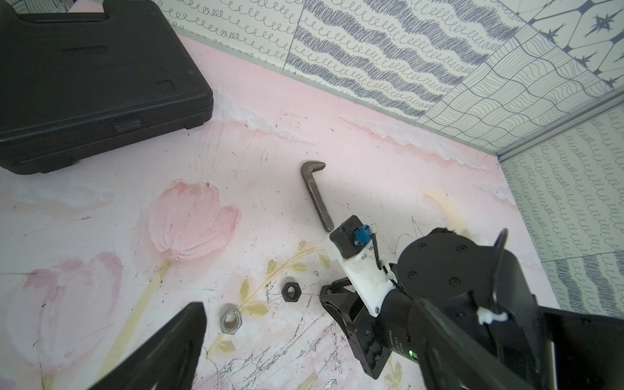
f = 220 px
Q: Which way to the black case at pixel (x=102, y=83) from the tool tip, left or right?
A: left
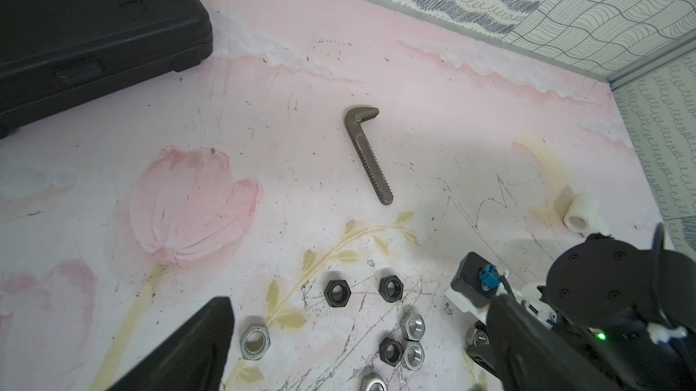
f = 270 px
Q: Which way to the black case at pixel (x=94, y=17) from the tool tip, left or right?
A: left
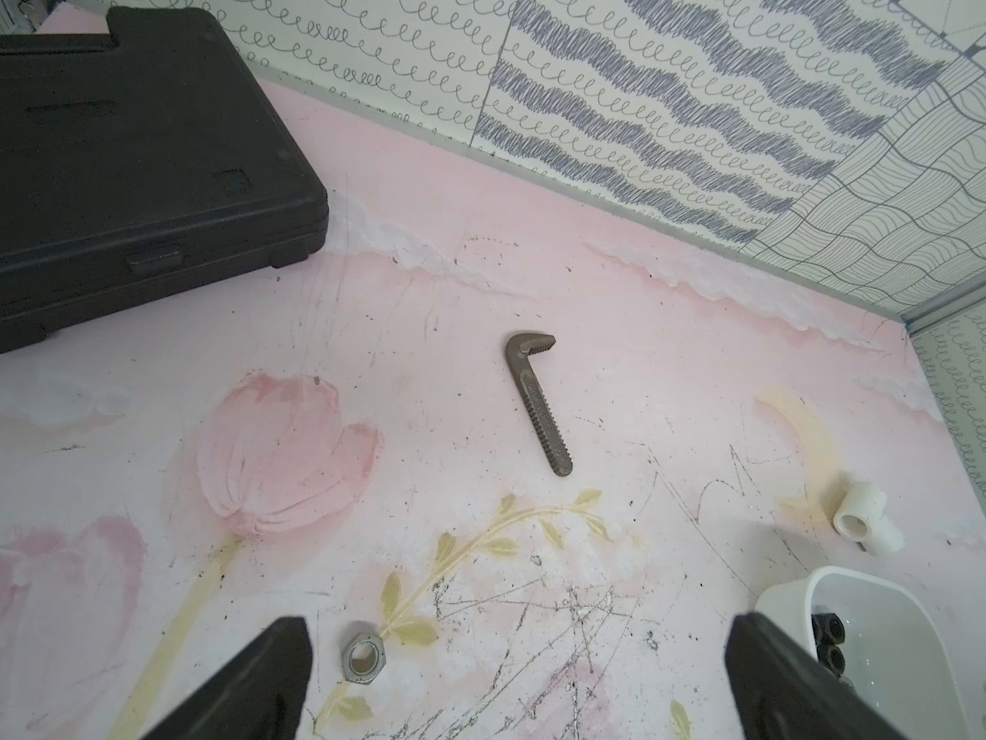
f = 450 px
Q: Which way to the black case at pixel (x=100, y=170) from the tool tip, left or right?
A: left
